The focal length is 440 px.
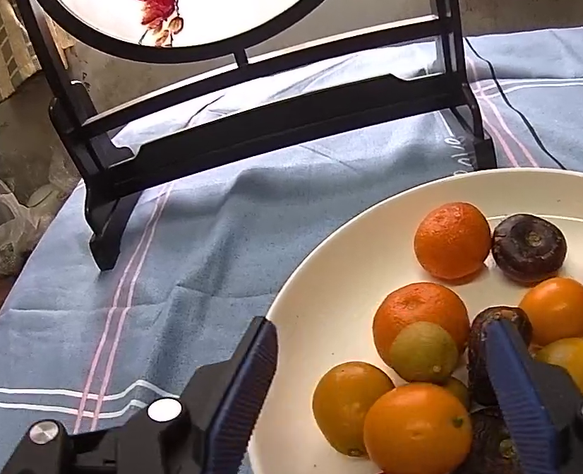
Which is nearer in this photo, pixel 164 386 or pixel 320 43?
pixel 164 386

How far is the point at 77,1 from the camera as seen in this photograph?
0.928ft

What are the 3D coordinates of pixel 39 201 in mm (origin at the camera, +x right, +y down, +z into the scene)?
(-746, -91, 1112)

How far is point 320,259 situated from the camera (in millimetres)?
240

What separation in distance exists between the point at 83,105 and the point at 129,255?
0.15 metres

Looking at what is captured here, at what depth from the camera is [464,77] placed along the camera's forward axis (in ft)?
1.02

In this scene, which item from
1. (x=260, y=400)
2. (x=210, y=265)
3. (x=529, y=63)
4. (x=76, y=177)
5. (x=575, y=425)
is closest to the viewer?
(x=575, y=425)

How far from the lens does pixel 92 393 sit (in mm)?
257

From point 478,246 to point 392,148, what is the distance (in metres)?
0.18

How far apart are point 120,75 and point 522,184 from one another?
111.0 centimetres

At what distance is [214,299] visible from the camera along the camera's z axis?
291 mm

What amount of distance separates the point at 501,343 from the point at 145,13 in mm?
333

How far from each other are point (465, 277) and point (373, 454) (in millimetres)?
128

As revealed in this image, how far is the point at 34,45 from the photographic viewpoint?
0.31m

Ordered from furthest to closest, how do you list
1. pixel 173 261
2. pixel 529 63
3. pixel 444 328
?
pixel 529 63
pixel 173 261
pixel 444 328

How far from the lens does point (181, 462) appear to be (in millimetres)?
72

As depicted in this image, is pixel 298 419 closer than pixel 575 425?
No

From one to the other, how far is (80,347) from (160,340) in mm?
88

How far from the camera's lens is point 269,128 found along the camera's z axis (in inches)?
14.44

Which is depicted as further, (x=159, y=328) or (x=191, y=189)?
(x=191, y=189)

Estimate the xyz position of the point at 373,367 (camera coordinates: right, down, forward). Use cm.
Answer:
(3.3, 5.5, 17.5)

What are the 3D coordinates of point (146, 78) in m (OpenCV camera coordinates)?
(-0.404, -0.412, 1.066)

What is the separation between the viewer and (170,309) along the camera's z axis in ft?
0.90
